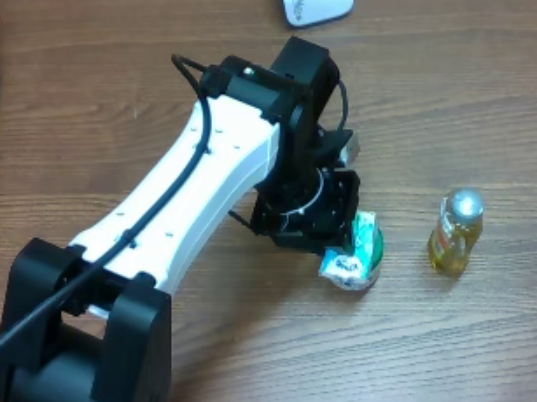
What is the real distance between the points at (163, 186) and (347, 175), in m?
0.27
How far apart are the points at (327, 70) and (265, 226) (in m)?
0.16
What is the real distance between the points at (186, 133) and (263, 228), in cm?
21.6
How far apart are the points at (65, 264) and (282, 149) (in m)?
0.21
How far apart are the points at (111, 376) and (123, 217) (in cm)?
9.8
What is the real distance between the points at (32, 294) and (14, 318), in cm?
2.2
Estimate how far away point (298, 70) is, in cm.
68.2
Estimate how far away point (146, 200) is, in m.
0.51
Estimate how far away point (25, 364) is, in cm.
47.4
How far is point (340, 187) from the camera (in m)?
0.75
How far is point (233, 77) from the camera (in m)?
0.60
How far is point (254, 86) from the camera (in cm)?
59.8
